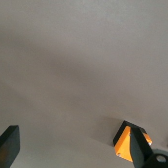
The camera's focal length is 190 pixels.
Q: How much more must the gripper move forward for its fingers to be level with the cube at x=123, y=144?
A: 31.6 centimetres
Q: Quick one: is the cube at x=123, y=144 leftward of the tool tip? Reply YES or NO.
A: NO
